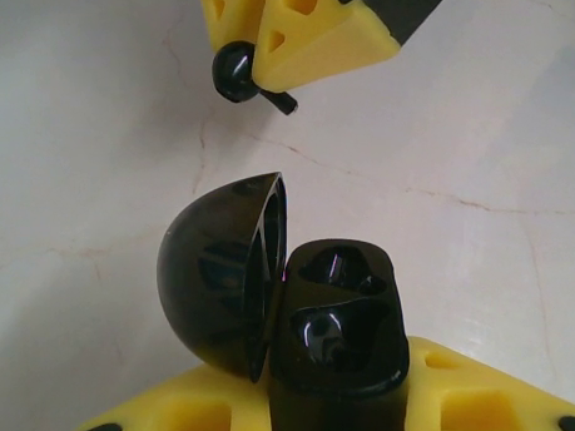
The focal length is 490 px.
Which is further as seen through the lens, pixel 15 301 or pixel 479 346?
pixel 479 346

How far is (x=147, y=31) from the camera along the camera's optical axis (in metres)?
0.21

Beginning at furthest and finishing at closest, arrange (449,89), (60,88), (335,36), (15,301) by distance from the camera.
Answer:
(449,89) → (60,88) → (15,301) → (335,36)

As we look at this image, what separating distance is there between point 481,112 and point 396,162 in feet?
0.23

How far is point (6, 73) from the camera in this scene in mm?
182

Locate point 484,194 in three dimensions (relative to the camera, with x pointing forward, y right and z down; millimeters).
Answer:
(201, 83, -9)

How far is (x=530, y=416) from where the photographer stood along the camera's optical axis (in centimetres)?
6.1

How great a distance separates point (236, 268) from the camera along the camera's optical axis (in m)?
0.07

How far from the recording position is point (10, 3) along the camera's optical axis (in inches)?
8.07

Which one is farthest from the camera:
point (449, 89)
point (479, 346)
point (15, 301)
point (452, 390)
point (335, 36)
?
point (449, 89)

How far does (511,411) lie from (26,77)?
0.19 meters

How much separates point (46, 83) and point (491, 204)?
0.583ft

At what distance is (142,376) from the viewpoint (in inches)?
5.16

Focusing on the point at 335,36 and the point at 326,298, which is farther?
the point at 335,36

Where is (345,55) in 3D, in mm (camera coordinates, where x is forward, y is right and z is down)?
(125, 15, -42)

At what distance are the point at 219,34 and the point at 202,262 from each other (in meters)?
0.09

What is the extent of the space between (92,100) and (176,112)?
29 millimetres

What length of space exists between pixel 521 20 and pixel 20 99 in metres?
0.30

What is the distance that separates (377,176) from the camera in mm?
193

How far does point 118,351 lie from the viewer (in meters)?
0.13

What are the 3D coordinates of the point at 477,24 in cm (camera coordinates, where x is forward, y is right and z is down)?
(29.5, 12.0, -12.1)

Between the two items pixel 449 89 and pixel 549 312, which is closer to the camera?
pixel 549 312

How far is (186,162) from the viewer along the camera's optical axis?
17.5 centimetres
